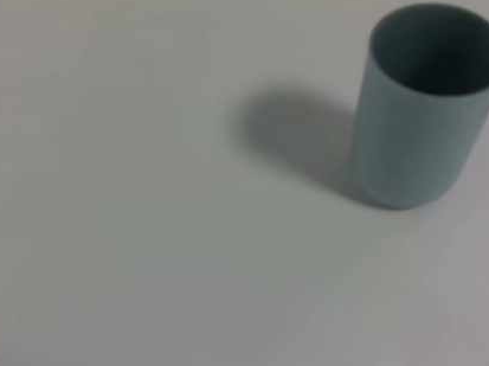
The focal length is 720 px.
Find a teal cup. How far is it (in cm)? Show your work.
Position in the image: (438, 62)
Opposite edges: (374, 199), (459, 7)
Apparent size = √((459 - 374)² + (199 - 7)²) = 210 px
Real size ≈ 11.2 cm
Distance = focal length · real size / apparent size = 720 · 11.2 / 210 = 38.4 cm
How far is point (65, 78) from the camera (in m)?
0.487
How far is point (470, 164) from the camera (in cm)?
44.2
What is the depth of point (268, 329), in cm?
37.4
